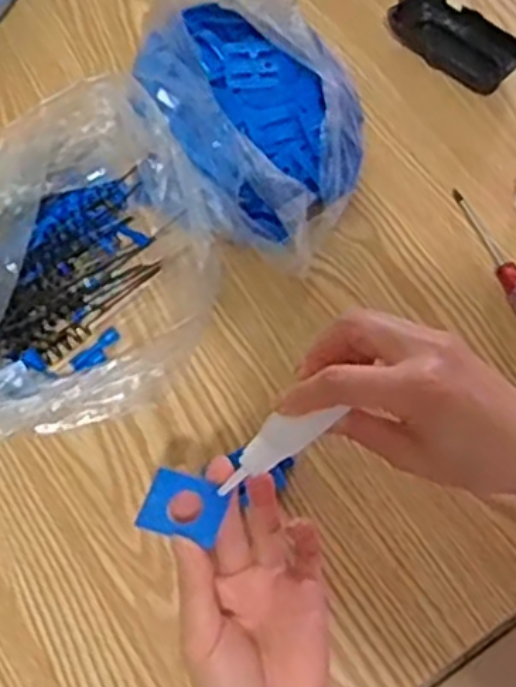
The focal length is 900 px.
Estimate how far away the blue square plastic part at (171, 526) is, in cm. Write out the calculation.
Edge pixels: (146, 495), (224, 519)
Physical span ≈ 4.1 cm
Span in pixels = √((224 − 146)² + (519 − 495)²) = 82 px
Distance from the camera = focal length × physical span ÷ span in pixels = 900 × 4.1 ÷ 82 = 45.0 cm
